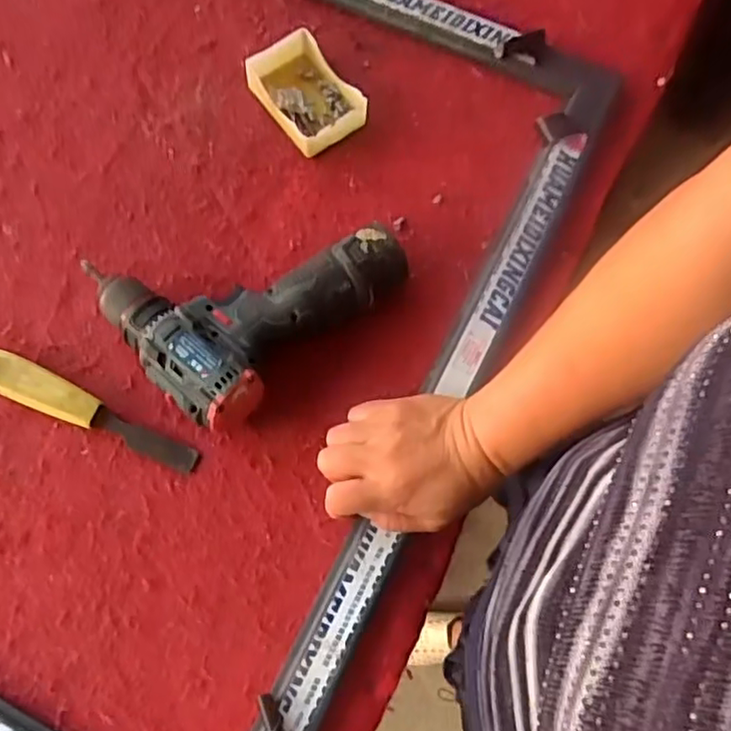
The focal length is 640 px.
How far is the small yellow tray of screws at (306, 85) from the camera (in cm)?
56.1
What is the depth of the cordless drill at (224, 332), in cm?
50.1
